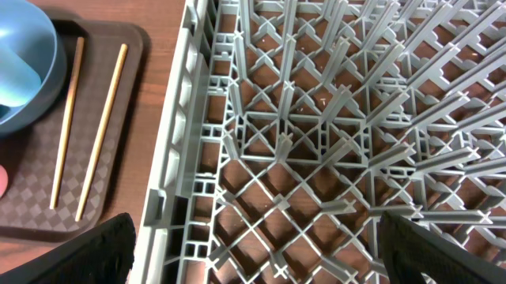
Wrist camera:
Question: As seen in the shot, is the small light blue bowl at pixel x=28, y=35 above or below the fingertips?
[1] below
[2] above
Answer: 2

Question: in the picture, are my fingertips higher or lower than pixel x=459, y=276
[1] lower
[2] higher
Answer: 2

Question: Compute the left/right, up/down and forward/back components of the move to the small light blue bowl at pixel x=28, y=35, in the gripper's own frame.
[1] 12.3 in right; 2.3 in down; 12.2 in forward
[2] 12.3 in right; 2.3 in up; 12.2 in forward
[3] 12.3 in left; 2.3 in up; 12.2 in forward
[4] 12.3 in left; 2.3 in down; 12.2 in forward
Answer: 3

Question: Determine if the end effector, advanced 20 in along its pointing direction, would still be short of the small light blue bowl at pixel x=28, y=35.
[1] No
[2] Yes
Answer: 1

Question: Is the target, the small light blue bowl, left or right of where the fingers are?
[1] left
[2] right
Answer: 1

